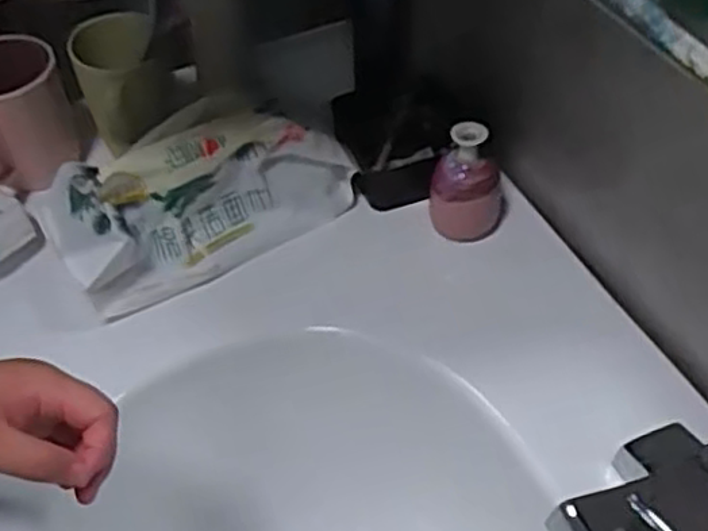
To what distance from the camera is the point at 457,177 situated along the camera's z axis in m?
0.65

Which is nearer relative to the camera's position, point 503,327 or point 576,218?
point 503,327

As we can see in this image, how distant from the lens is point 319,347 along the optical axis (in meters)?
0.64

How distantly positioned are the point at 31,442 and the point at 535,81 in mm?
462

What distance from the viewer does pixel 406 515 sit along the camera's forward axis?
0.65 metres

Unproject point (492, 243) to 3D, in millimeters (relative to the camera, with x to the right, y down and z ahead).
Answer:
(109, -16, 676)

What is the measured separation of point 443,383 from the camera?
0.64m

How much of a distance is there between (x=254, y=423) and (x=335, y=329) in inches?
3.70

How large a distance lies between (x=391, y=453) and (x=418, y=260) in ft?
0.50

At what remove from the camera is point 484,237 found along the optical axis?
2.234 ft

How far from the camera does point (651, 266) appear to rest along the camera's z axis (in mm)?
633

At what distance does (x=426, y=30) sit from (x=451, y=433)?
1.061 feet

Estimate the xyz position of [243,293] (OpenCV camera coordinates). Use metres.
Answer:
(-0.086, 0.023, 0.660)

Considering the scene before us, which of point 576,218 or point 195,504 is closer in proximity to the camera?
point 195,504

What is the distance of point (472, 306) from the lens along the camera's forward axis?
0.64m

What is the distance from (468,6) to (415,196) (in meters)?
0.15

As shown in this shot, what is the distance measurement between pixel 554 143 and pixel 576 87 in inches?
2.43

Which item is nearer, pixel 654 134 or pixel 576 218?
pixel 654 134

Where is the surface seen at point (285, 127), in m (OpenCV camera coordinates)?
(-0.052, -0.103, 0.652)

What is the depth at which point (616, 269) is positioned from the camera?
66.6 centimetres

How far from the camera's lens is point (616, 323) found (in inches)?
24.25
